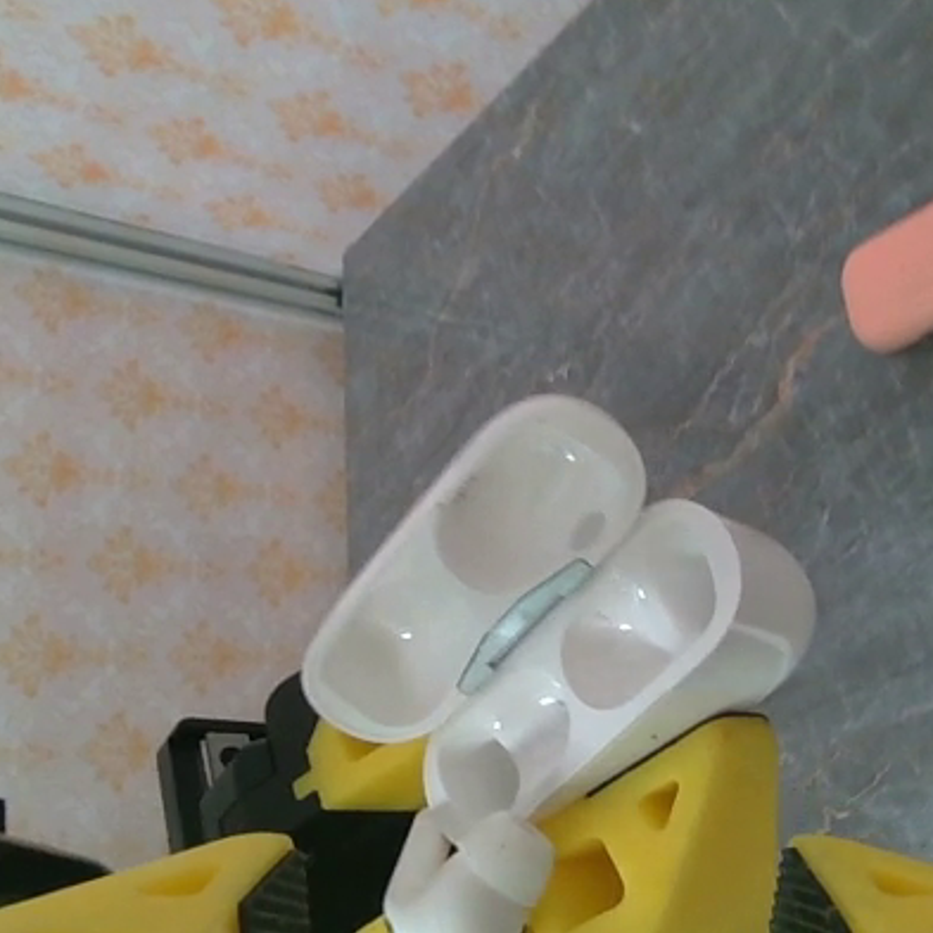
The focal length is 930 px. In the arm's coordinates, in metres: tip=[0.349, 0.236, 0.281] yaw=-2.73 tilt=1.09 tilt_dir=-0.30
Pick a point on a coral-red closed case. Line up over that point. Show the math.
Coral-red closed case: pixel (924, 271)
Going straight down, the gripper lands: right of the image
Offset right in the image: about -0.099 m
Offset up in the image: about 0.165 m
Image right, in the arm's axes = (cos(yaw), sin(yaw)) = (cos(-2.73), sin(-2.73)) = (-0.916, -0.400)
Image up, in the arm's axes = (-sin(yaw), cos(yaw)) = (0.400, -0.916)
Move = offset right * image right + offset up * image up = -0.099 * (-0.916, -0.400) + 0.165 * (0.400, -0.916) = (0.157, -0.112) m
New position = tip + move = (0.349, 0.236) + (0.157, -0.112) = (0.506, 0.124) m
Length of the move = sqrt(0.157^2 + (-0.112)^2) = 0.193 m
Lined up already (within 0.02 m)? 0.193 >= 0.02, so no
